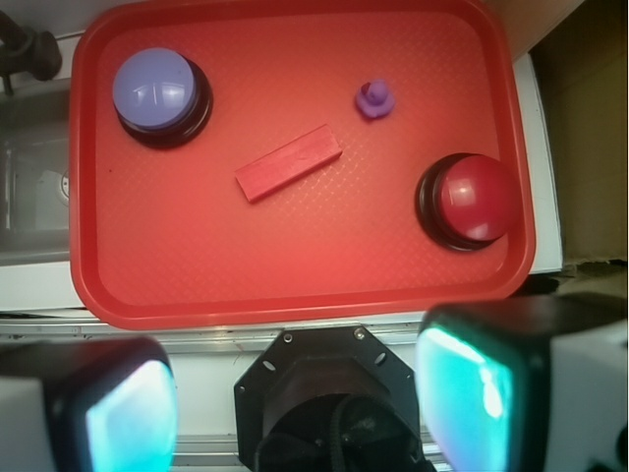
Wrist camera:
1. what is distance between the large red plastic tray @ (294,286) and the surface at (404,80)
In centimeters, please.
About 21.5 centimeters, straight-line.
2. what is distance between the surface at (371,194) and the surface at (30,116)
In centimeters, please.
About 33.9 centimeters, straight-line.
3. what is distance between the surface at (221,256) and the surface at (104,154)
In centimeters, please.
About 14.3 centimeters, straight-line.
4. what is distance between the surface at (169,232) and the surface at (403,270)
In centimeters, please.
About 21.1 centimeters, straight-line.
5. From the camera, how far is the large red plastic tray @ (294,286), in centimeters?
About 28.7 centimeters.
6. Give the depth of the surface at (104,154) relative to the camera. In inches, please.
Estimated at 11.4 inches.
